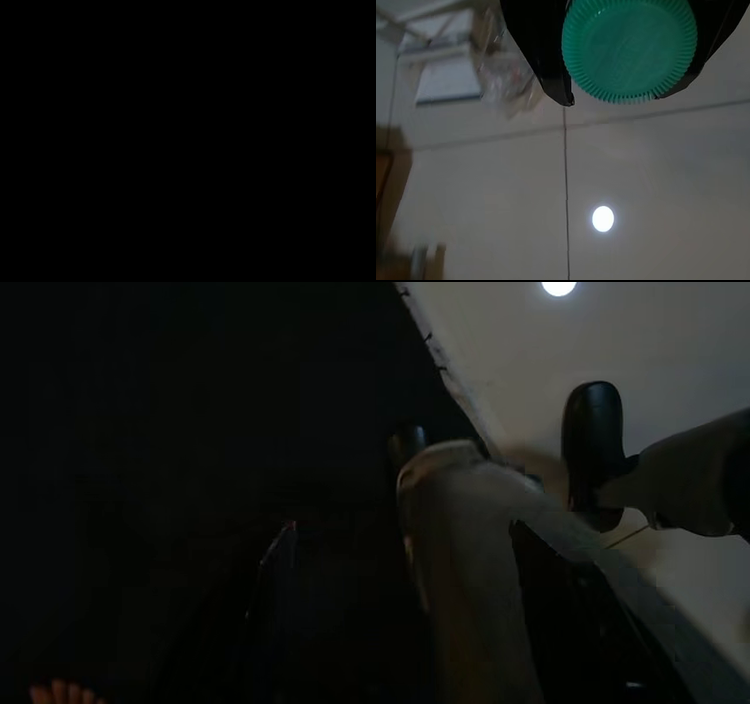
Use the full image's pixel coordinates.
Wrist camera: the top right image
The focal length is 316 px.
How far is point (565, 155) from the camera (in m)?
0.672
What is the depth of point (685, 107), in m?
0.600
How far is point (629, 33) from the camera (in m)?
0.066
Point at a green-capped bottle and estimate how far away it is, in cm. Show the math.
Pixel: (629, 43)
Edge pixels: (563, 31), (697, 31)
Span in the image = 697 - 563 = 134 px
True span ≈ 2.9 cm
Depth = focal length * true span / span in the image = 316 * 2.9 / 134 = 6.8 cm
